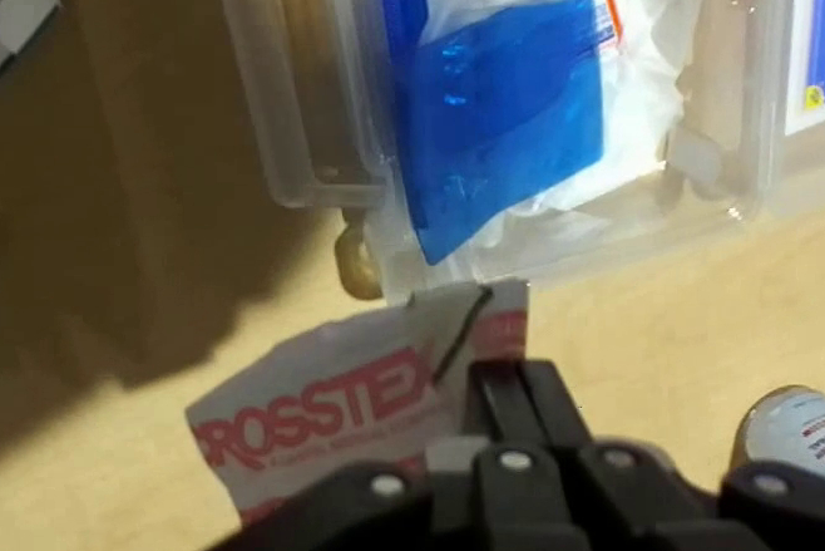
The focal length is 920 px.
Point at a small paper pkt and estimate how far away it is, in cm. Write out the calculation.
Location: (335, 399)
Edge pixels: (199, 450), (525, 348)
Size in the image = √((525 − 199)² + (450 − 348)²) = 342 px
Real size ≈ 6.7 cm
Distance from the camera = focal length × real size / size in the image = 920 × 6.7 / 342 = 18.0 cm
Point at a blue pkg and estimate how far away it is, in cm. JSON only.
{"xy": [505, 111], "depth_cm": 38.2}
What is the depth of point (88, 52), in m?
0.36
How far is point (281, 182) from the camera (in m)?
0.37
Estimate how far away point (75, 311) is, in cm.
41.4
